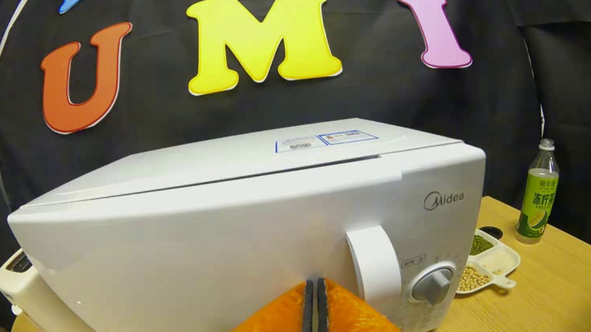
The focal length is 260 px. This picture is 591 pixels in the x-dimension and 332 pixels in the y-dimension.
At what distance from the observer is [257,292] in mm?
137

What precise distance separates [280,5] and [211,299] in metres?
0.630

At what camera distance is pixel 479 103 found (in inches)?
21.12

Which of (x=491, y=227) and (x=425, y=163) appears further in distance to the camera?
(x=491, y=227)

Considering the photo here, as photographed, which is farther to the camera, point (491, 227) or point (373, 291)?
point (491, 227)

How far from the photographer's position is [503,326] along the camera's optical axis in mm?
161

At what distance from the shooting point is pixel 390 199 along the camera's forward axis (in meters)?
0.128

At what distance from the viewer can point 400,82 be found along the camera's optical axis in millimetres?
536

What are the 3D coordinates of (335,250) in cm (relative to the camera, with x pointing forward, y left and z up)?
(13.3, -2.1, -5.4)

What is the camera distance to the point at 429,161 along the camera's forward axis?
0.127m

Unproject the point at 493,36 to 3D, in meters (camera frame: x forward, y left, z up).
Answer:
(0.483, -0.567, 0.451)

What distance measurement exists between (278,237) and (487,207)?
1.787 feet

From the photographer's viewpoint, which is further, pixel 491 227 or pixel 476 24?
pixel 476 24

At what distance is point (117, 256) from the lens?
0.397ft

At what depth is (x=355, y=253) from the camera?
119 mm

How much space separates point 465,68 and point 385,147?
61.2cm

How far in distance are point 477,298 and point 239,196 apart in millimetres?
335

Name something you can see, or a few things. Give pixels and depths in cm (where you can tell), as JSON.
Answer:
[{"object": "white appliance", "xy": [44, 308]}, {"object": "tray", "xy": [489, 262], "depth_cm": 27.3}, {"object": "white microwave", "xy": [227, 241], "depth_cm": 12.4}, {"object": "round knob", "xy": [433, 285], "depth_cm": 14.4}]
